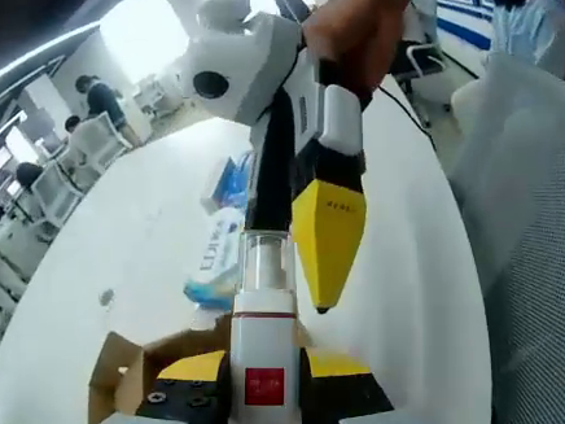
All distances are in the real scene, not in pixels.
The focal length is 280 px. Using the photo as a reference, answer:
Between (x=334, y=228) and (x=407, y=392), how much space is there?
211 millimetres

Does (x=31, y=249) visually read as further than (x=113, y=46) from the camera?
No

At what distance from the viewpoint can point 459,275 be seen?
260mm

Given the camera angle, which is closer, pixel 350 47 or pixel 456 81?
pixel 350 47

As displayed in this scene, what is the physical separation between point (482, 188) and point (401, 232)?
0.143m

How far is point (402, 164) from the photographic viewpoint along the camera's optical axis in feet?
1.380

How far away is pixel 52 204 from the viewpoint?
6.711ft

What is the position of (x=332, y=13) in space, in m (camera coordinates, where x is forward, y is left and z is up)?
(0.159, -0.040, 0.144)

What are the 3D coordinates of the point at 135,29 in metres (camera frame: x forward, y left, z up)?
(3.965, 2.763, 3.715)

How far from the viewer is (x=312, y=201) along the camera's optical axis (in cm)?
10.5

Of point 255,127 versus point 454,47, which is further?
point 454,47

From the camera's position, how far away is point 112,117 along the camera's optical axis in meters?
2.703

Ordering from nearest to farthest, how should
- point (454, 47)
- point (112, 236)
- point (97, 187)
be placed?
point (112, 236)
point (97, 187)
point (454, 47)

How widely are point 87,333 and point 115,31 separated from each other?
609.0 centimetres

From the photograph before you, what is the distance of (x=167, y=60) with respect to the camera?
4.449 m

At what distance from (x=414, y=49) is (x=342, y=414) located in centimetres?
209.0

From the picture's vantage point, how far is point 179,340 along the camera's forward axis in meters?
0.221

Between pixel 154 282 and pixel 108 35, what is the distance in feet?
20.262

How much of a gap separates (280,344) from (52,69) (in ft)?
24.577

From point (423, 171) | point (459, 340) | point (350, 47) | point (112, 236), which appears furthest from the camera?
point (112, 236)

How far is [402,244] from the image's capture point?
31.8 cm

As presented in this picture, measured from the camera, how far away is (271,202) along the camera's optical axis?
174 mm

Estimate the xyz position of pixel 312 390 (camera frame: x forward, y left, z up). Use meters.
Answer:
(0.074, -0.011, -0.056)
